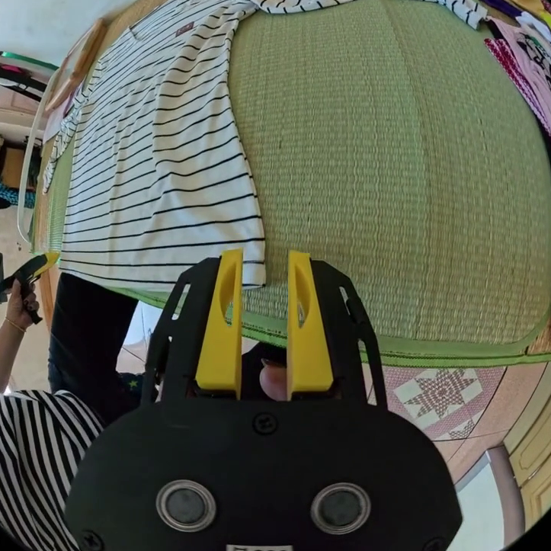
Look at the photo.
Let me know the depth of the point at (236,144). Its depth is about 20.3 cm.
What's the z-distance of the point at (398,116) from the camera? About 15.2 cm from the camera.
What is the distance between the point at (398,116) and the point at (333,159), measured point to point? Approximately 8.2 cm.
